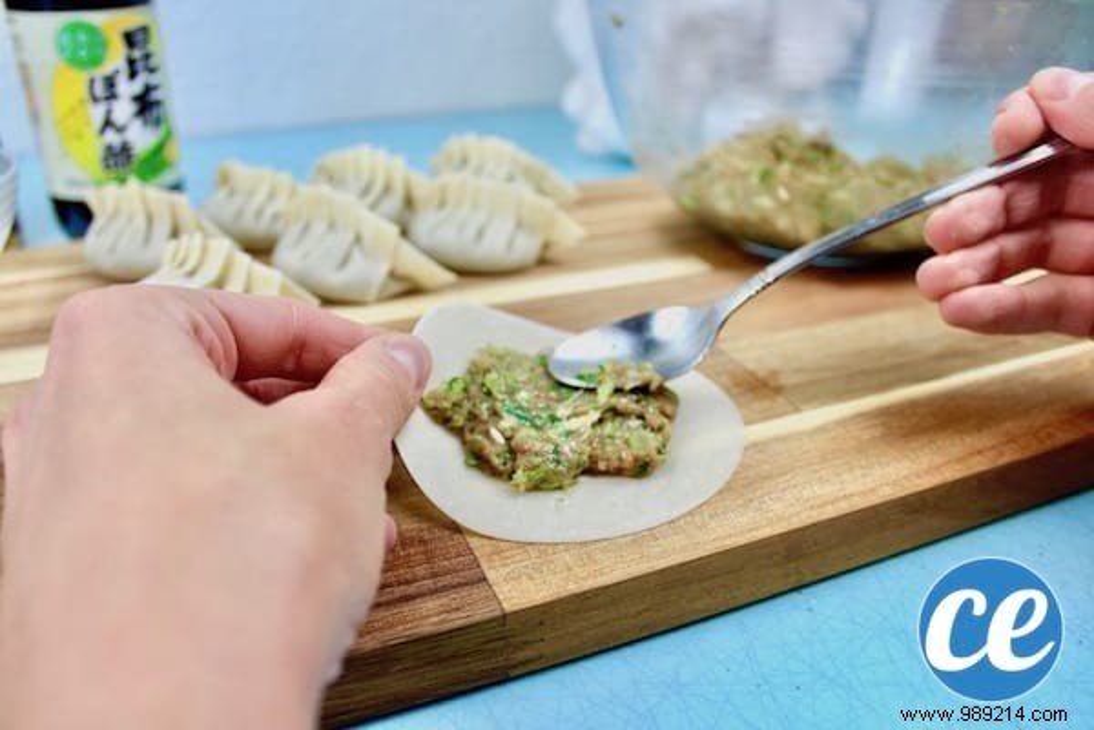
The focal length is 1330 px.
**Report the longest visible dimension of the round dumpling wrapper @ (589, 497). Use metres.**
Roughly 0.084 m.

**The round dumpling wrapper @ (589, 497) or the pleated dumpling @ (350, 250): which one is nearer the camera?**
The round dumpling wrapper sits closer.

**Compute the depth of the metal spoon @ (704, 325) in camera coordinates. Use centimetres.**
39.3 cm, roughly.

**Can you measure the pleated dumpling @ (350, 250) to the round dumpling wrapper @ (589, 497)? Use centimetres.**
About 15.1 cm, straight-line.

